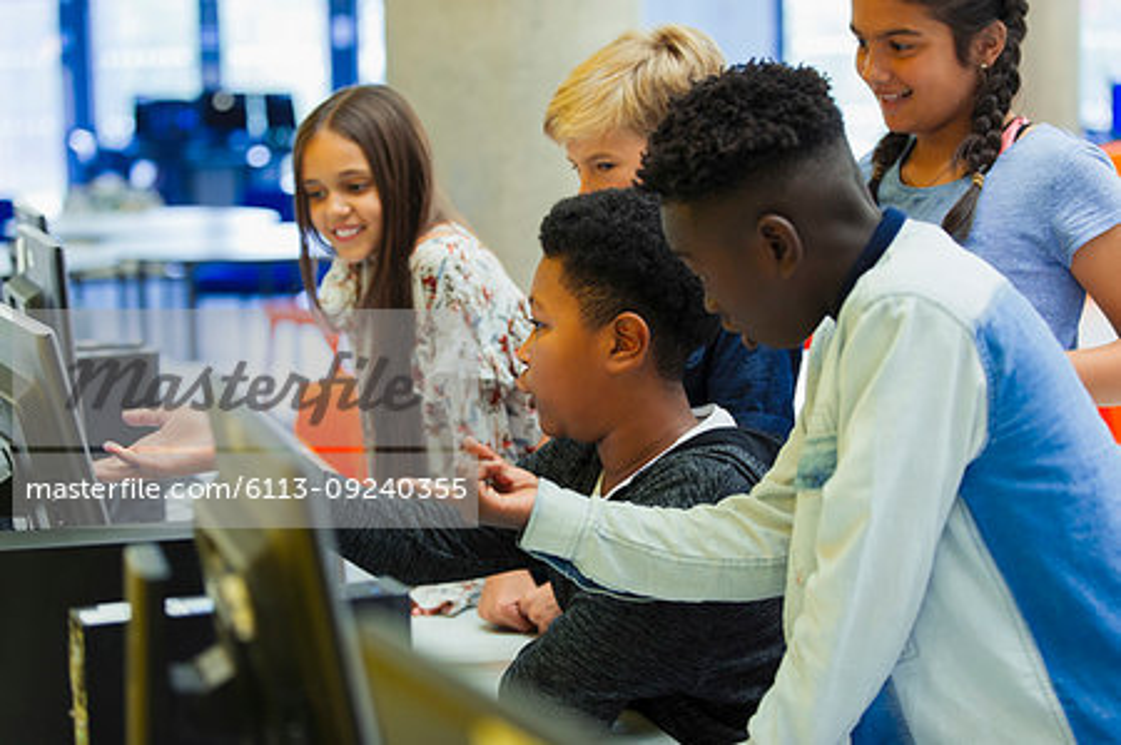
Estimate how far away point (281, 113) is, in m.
11.92
